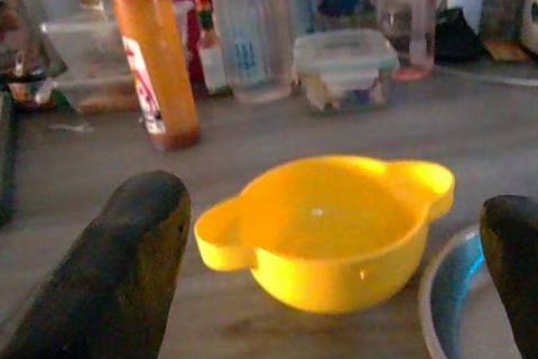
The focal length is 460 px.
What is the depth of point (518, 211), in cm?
9.3
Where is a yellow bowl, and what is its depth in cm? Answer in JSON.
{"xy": [326, 230], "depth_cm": 28.0}
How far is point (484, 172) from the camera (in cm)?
36.2
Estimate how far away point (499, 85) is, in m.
0.524
